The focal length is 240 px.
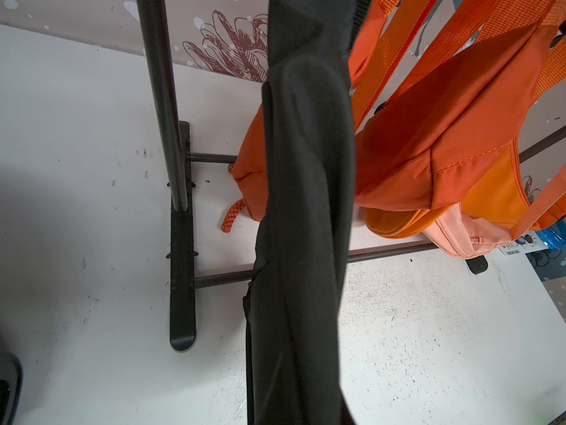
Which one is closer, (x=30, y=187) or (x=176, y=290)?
(x=176, y=290)

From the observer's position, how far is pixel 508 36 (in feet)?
0.447

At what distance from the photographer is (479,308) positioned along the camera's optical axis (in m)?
0.452

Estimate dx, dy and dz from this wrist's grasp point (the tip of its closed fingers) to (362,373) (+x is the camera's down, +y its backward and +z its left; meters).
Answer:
(0.164, -0.237, -0.106)

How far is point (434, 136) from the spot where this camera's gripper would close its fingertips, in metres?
0.164

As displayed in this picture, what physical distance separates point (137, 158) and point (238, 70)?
0.313m

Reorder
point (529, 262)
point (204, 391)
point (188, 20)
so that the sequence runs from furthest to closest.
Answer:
point (529, 262) → point (188, 20) → point (204, 391)

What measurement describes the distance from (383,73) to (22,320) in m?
0.423

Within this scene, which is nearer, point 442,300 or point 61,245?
point 61,245

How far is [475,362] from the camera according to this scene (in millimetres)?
395

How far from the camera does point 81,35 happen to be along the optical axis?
0.460 meters

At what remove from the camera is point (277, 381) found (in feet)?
0.222

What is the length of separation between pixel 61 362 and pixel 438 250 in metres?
0.602

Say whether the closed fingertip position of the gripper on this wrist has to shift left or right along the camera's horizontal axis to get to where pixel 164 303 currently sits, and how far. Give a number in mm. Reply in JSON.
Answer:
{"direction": "left", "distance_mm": 149}

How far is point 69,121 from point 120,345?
30.7cm

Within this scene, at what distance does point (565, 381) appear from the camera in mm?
439

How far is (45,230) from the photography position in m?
0.302

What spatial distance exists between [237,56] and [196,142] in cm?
24.0

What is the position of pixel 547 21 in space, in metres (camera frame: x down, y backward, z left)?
(-0.110, -0.131, -0.163)

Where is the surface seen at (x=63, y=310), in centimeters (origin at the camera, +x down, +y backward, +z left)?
(9.7, -27.4, 23.2)

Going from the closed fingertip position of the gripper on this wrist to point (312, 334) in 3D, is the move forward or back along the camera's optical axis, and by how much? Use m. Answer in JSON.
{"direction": "back", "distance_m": 0.033}

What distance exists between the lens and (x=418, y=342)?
37.9 centimetres

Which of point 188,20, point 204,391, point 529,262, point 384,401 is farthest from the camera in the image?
point 529,262

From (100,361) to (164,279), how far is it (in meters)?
0.090

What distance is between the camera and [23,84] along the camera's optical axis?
0.374 meters

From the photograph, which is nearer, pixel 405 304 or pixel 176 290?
pixel 176 290

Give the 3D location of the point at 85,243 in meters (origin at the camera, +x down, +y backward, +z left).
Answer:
(0.035, -0.308, 0.236)
